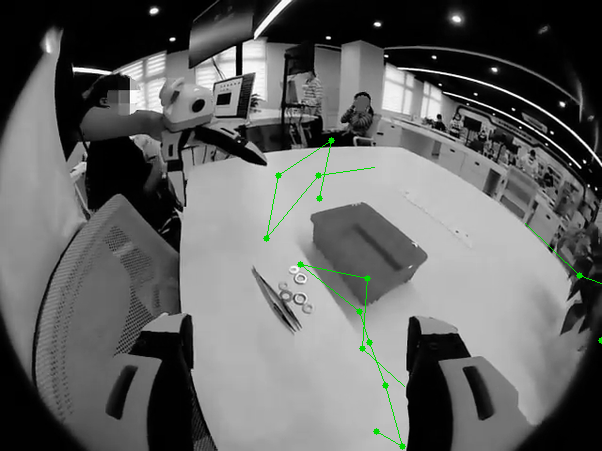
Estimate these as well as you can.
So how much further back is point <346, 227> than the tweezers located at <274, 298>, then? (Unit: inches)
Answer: approximately 4.8 inches
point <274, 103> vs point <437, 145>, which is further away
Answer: point <274, 103>
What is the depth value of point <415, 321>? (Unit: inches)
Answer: approximately 3.6 inches
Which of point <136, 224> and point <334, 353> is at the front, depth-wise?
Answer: point <334, 353>
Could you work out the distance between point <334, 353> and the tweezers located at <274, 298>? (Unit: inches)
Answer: approximately 4.3 inches
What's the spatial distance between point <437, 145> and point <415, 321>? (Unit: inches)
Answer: approximately 166.6 inches
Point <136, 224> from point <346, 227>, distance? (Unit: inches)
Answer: approximately 14.9 inches
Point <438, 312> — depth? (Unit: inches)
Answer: approximately 9.1 inches
